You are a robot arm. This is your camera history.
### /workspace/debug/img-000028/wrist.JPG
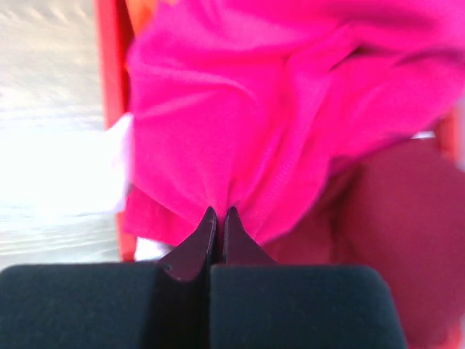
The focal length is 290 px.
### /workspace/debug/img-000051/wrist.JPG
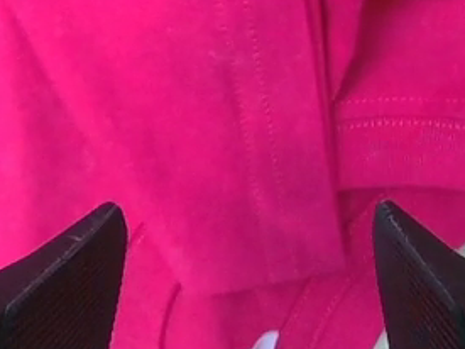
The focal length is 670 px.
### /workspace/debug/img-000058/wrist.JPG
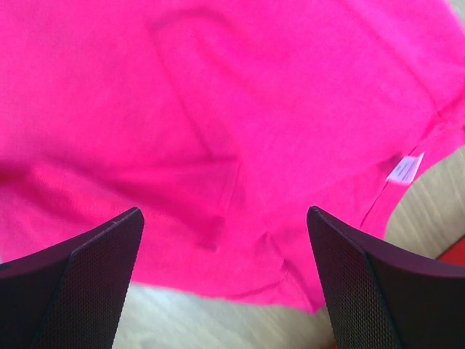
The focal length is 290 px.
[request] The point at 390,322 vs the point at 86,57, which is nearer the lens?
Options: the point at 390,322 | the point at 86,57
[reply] the point at 390,322
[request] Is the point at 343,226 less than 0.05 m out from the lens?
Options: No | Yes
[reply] No
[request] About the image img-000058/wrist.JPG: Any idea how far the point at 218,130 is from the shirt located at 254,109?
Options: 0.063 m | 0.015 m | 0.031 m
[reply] 0.031 m
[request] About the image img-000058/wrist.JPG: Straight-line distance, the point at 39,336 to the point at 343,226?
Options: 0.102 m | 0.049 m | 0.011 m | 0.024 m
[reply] 0.102 m
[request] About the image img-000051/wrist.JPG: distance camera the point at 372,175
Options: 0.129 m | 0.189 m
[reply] 0.189 m
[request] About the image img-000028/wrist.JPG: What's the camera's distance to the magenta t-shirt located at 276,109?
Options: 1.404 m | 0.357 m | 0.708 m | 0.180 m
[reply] 0.180 m
